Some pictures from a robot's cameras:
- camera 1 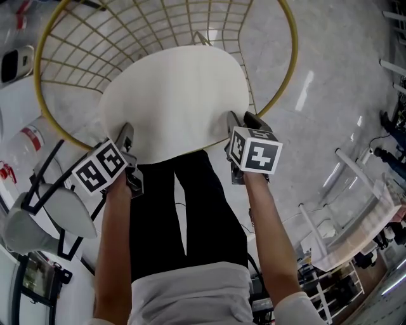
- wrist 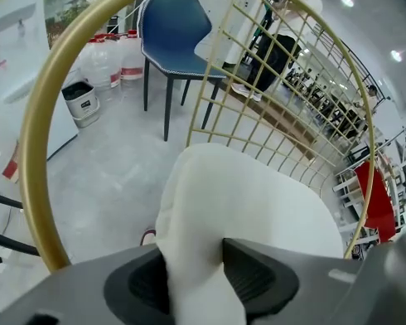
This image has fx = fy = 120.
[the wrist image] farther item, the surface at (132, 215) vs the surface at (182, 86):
The surface at (182, 86)
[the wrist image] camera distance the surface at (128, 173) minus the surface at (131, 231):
137mm
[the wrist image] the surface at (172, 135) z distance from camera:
827mm
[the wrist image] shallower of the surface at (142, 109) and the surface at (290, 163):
The surface at (142, 109)
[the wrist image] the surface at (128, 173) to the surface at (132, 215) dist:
217mm
